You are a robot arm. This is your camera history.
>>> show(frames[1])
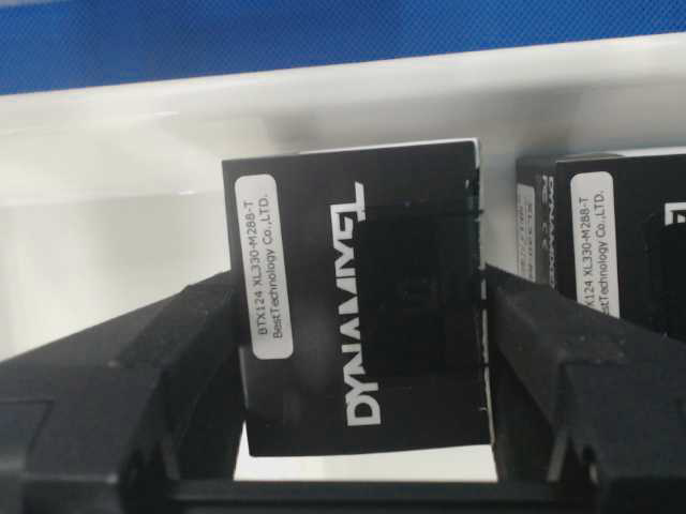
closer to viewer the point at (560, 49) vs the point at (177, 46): The point at (560, 49).
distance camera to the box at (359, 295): 131 millimetres.
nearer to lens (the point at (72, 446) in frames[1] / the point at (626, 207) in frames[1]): The point at (72, 446) in frames[1].
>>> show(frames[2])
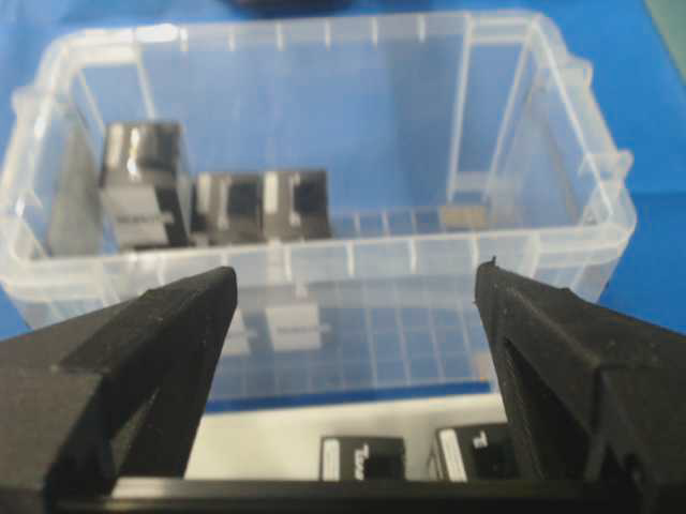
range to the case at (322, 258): 330 millimetres.
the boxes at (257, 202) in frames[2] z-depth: 494 millimetres.
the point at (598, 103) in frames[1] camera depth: 158 millimetres.
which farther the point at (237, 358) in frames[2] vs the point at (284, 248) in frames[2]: The point at (237, 358) in frames[2].
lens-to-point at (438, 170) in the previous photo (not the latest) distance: 126 millimetres.
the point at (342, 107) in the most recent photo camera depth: 480 millimetres.
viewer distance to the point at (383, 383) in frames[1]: 133 millimetres.
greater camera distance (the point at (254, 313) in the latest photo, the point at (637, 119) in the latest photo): The point at (637, 119) in the latest photo.
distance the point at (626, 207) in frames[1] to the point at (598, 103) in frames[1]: 32 millimetres.
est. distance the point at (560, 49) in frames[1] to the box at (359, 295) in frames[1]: 70 millimetres.
